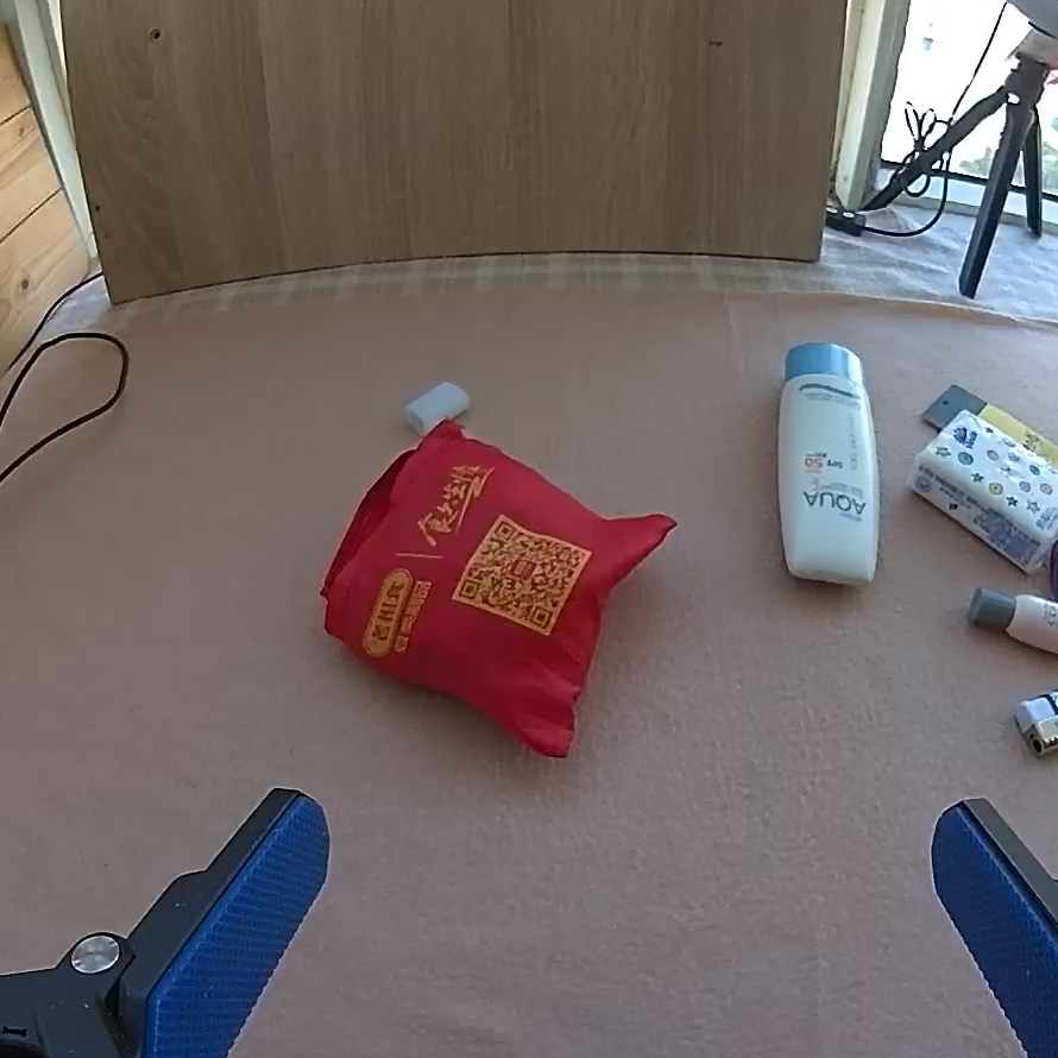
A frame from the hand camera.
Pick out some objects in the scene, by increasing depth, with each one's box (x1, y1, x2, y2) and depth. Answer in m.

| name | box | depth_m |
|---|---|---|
| red bag | [322, 422, 674, 757] | 0.242 |
| white bottle | [779, 344, 880, 585] | 0.304 |
| small white plastic object | [404, 383, 470, 435] | 0.349 |
| black tripod | [862, 56, 1051, 298] | 0.398 |

